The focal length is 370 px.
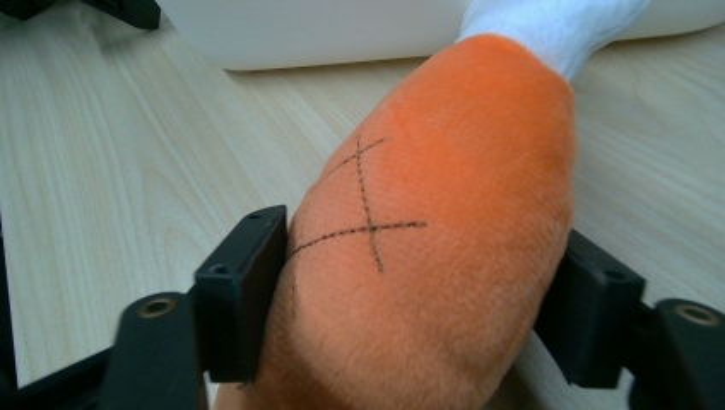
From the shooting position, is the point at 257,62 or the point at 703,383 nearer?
the point at 703,383

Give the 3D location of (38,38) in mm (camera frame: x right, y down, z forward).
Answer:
(-225, -116, 258)

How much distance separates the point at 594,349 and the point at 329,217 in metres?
0.055

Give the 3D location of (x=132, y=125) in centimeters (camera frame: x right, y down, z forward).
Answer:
(-11.8, -4.1, 19.0)

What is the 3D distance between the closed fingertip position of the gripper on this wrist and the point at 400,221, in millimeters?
47

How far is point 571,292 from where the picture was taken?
0.073 m

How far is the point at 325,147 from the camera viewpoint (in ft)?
0.512

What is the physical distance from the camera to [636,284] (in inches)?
2.52

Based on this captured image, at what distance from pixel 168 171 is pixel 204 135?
0.023m

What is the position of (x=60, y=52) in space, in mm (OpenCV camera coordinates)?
(-198, -101, 243)

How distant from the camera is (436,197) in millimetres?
65

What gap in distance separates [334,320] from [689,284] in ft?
0.347

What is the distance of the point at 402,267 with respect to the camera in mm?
63

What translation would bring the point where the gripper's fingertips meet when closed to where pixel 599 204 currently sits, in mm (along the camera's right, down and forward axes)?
(69, -7, 9)

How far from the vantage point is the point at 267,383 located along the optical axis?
6.9cm

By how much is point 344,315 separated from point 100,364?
4.1 cm

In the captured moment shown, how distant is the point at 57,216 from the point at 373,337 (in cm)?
17.8

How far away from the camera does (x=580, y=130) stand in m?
0.137

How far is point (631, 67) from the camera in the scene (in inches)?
5.74

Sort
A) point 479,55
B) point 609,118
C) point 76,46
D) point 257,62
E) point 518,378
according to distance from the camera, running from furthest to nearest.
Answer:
point 76,46, point 257,62, point 609,118, point 518,378, point 479,55

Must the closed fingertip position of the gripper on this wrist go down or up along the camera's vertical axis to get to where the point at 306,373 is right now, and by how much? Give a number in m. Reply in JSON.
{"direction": "down", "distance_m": 0.023}

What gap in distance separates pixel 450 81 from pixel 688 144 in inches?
4.14

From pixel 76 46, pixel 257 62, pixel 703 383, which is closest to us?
pixel 703 383

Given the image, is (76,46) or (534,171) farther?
(76,46)

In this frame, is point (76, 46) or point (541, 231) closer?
point (541, 231)

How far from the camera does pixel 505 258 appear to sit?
0.063m

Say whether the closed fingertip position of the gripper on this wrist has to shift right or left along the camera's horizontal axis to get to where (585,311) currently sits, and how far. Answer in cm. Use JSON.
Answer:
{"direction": "right", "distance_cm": 3.3}
